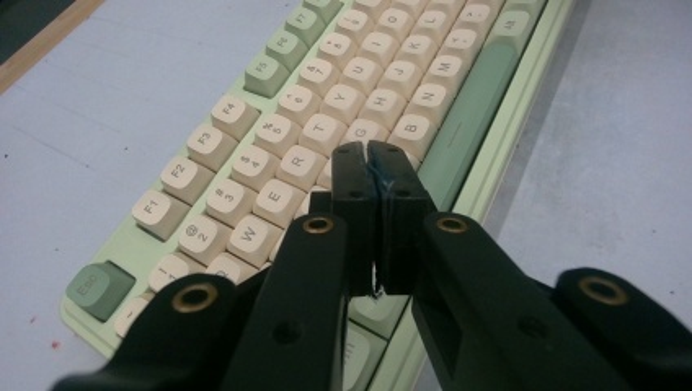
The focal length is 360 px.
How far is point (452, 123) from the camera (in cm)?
14.9
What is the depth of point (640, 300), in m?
0.059
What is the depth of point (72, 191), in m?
0.223
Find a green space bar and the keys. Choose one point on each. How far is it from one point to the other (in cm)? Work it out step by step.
Green space bar: at (467, 114), depth ≈ 14.9 cm
Keys: at (325, 129), depth ≈ 15.9 cm
Gap across the image ≈ 6.1 cm
Depth gap = 15.9 - 14.9 = 1.0 cm
Straight-line distance = √(gap across the image² + depth gap²) = √(6.1² + 1.0²) = 6.2 cm
